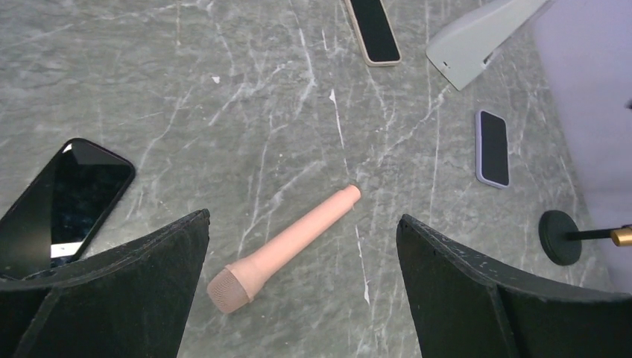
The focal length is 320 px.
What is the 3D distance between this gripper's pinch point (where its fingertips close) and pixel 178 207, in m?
0.279

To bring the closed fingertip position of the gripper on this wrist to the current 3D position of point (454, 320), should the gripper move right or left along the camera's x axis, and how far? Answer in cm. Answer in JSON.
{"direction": "right", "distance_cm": 4.4}

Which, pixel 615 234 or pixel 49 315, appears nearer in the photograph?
pixel 49 315

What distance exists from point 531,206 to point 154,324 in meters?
0.717

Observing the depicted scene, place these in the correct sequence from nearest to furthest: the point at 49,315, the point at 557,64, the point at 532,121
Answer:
the point at 49,315, the point at 532,121, the point at 557,64

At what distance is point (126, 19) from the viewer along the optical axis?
1.346 feet

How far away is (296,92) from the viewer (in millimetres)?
485

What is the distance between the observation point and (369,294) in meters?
0.449

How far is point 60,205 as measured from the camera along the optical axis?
1.073 feet

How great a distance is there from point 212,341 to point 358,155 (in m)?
0.319

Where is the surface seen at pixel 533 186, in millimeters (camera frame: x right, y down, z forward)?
(445, 12, 651)

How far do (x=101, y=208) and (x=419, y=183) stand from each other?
0.447m

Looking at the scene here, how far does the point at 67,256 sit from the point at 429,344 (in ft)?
1.179

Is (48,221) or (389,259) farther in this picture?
(389,259)

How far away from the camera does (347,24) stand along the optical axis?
0.559 metres

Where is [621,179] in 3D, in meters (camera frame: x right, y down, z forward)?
(0.658, -0.004, 0.682)

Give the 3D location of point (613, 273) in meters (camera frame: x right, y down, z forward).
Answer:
(0.647, 0.200, 0.690)

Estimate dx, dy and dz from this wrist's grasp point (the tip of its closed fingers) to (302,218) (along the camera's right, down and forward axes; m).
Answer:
(-0.010, 0.031, 0.264)

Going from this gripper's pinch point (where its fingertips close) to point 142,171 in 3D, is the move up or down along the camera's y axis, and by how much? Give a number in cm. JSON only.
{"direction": "up", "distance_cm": 2.8}

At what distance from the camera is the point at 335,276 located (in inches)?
17.20

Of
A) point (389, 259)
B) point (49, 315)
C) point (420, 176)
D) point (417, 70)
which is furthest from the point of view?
point (417, 70)

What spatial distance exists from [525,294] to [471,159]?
0.599 m

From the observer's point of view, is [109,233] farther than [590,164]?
No

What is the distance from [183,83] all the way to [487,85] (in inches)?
23.49

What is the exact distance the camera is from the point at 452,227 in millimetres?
539

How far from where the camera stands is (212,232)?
0.389 meters

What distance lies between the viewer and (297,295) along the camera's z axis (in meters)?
0.410
